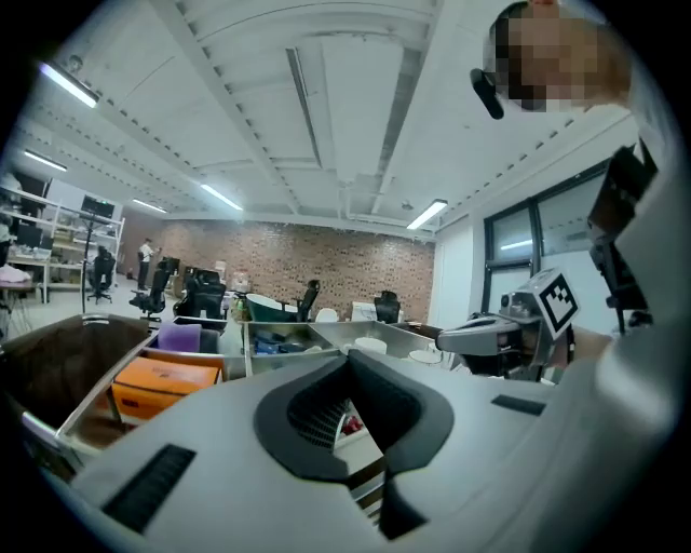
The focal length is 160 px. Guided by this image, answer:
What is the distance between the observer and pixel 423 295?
11.611ft

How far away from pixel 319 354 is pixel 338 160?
6.136 ft

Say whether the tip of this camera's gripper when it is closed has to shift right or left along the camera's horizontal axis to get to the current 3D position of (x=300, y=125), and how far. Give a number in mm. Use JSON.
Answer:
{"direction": "left", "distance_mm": 530}

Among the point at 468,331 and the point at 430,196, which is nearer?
the point at 468,331

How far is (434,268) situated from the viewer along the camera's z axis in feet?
11.636

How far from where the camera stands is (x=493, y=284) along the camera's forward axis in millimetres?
2107

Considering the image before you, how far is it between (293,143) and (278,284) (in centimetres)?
274.4

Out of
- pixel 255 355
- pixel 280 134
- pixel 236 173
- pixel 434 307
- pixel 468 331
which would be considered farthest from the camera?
pixel 434 307

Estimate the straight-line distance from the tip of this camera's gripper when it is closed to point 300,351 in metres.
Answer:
0.423

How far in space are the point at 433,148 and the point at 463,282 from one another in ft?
6.957

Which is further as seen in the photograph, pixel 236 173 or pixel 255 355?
pixel 236 173

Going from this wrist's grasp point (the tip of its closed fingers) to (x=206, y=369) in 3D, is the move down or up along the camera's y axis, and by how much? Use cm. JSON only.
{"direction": "down", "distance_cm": 9.9}

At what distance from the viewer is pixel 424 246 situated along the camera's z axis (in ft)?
11.836

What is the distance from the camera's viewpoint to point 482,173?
5.320 ft

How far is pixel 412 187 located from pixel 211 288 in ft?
10.555

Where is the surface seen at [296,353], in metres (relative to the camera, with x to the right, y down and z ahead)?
(-0.115, 0.181, 0.336)

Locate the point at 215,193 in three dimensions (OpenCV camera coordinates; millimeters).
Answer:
(-2211, -1333, 2124)

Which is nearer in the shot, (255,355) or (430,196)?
(255,355)

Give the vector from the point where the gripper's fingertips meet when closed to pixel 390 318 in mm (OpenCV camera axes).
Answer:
(664, 654, 2381)

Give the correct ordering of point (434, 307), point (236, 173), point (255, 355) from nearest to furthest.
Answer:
point (255, 355) < point (236, 173) < point (434, 307)

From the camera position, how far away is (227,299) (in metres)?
2.181

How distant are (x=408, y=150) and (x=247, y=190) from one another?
121.30 inches

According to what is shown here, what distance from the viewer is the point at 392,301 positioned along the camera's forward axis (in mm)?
2422

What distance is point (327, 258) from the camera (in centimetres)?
352.8

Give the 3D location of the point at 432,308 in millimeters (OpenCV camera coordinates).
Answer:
(1898, 785, 3388)

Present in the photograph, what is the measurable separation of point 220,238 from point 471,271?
5.366 m

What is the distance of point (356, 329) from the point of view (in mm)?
680
